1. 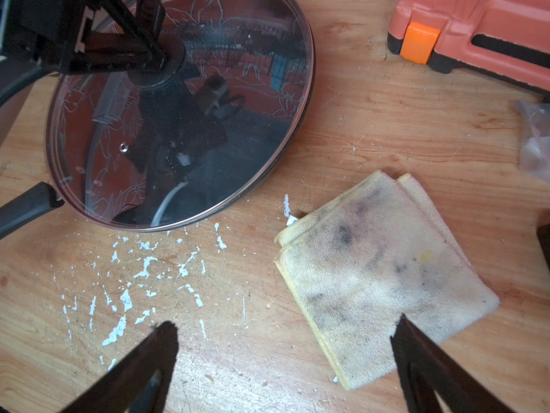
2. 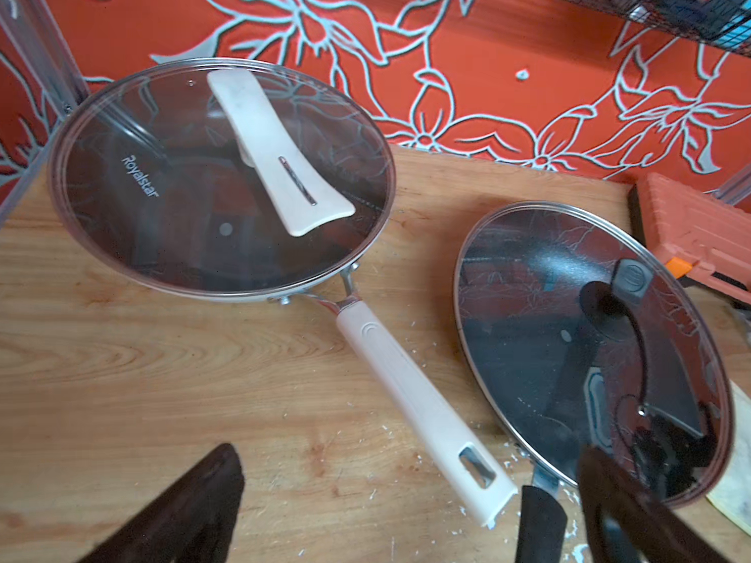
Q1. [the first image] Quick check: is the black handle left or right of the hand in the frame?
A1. Left.

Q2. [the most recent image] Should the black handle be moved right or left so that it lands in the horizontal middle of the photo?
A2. Left.

